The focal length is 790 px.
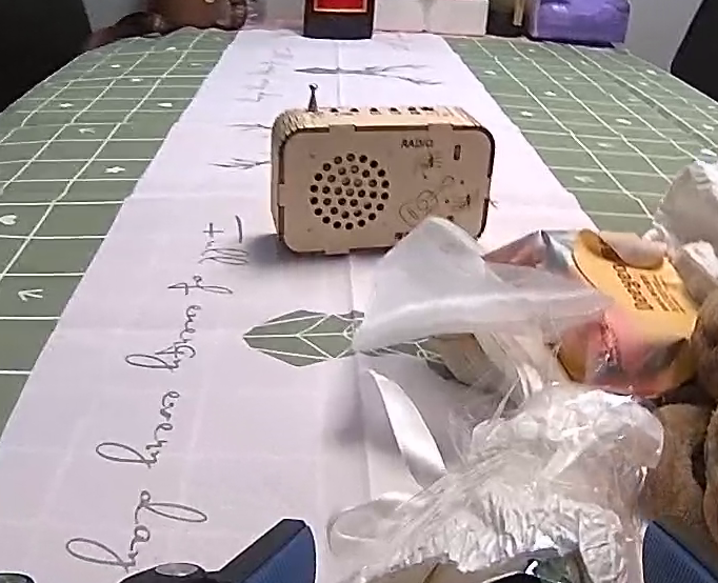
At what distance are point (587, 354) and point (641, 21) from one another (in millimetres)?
1140

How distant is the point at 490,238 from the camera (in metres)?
0.455

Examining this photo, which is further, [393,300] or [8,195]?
[8,195]

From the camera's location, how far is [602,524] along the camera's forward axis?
0.158 metres

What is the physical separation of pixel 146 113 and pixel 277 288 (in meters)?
0.371

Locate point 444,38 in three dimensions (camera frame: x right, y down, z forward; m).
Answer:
(0.118, -0.373, 1.112)

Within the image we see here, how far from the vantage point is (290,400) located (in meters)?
0.309

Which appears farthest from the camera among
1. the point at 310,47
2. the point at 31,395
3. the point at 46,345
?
the point at 310,47

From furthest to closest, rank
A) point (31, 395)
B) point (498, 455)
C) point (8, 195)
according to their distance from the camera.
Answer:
point (8, 195) > point (31, 395) > point (498, 455)

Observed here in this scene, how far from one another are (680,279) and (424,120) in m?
0.160

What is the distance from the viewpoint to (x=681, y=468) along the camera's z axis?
0.766 feet

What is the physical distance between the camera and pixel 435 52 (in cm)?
99.2

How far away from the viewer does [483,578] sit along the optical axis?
0.145m

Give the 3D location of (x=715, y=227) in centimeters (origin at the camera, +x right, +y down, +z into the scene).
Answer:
(15.1, -2.9, 31.1)

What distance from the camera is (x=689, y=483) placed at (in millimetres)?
231

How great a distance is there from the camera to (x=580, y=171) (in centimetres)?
58.8

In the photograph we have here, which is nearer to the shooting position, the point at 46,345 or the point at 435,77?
the point at 46,345

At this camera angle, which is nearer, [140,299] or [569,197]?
[140,299]

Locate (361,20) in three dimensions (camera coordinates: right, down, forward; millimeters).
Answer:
(-4, -376, 1050)

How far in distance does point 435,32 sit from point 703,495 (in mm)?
1043

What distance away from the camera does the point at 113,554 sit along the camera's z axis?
231 millimetres

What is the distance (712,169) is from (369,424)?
0.606 ft

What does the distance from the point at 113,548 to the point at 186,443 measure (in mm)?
58
